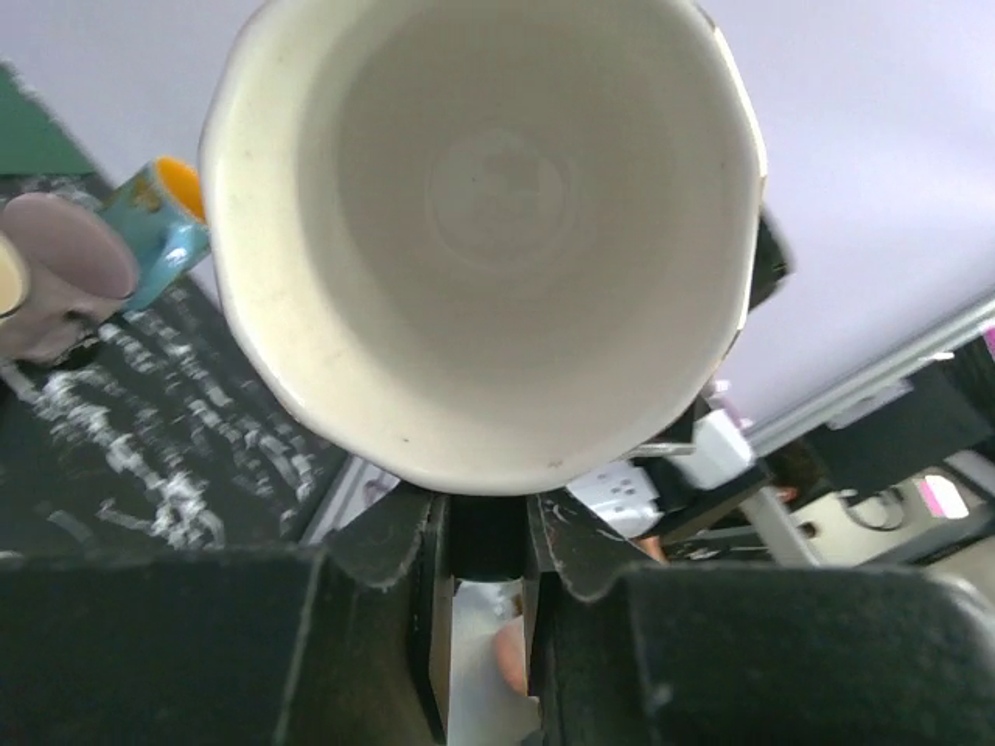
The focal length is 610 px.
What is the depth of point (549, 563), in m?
0.079
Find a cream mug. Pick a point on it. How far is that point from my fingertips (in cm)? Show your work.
Where the fingertips would meet: at (492, 457), depth ≈ 14.9 cm
Cream mug: at (485, 205), depth ≈ 12.2 cm
Ahead = object depth - fingertip depth = 12.2 - 14.9 = -2.7 cm
Right of the fingertips ≈ -0.1 cm
Down from the fingertips ≈ -5.4 cm
Distance = sqrt(ahead^2 + right^2 + down^2) = sqrt((-2.7)^2 + (-0.1)^2 + (-5.4)^2) = 6.0 cm
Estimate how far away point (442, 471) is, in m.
0.099
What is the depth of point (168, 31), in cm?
64.1
